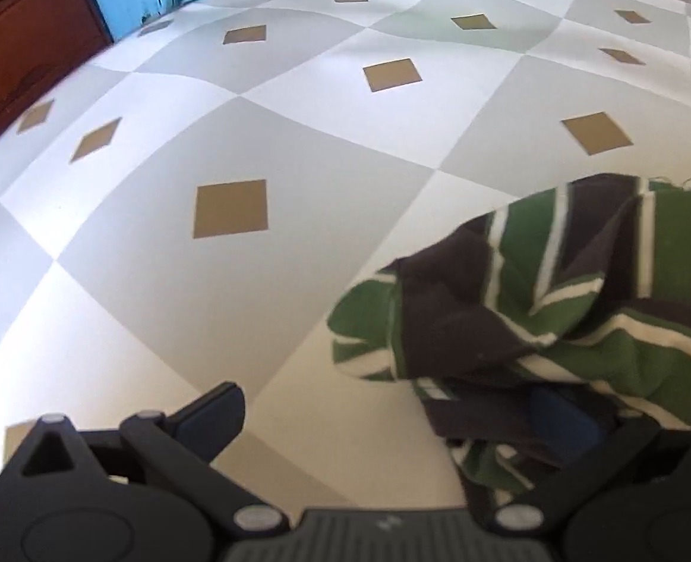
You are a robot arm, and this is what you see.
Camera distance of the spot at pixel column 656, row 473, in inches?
2.8
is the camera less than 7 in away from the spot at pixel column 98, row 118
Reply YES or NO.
NO
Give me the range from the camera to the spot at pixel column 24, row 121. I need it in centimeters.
38.1
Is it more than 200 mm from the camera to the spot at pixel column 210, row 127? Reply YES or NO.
YES
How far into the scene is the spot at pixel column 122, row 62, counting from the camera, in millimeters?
404
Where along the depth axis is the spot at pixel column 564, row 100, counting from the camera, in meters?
0.290
